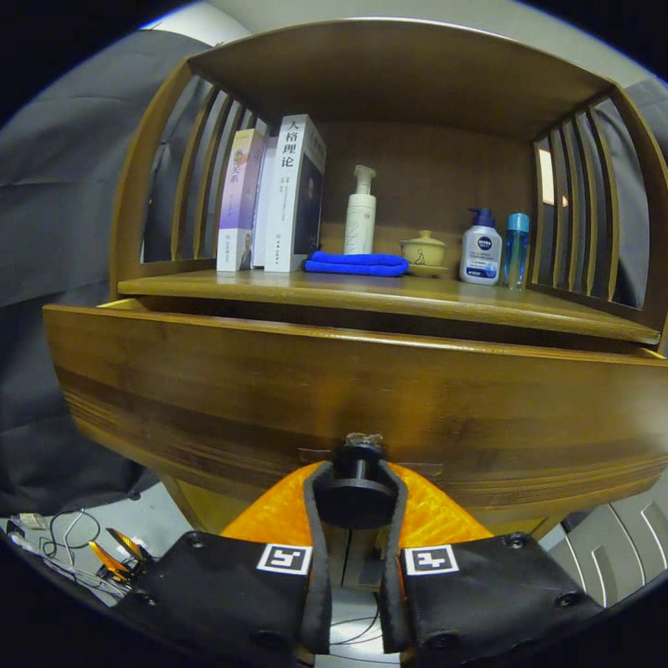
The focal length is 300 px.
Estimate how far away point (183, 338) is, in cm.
13.4
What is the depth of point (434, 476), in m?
0.141
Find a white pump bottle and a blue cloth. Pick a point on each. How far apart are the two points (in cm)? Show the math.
White pump bottle: pixel (361, 202), depth ≈ 40.3 cm
Blue cloth: pixel (369, 265), depth ≈ 37.7 cm
Gap across the image ≈ 12.5 cm
Depth gap = 40.3 - 37.7 = 2.6 cm
Straight-line distance = √(gap across the image² + depth gap²) = √(12.5² + 2.6²) = 12.8 cm
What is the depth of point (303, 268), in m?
0.384
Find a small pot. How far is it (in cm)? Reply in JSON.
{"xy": [423, 249], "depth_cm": 42.3}
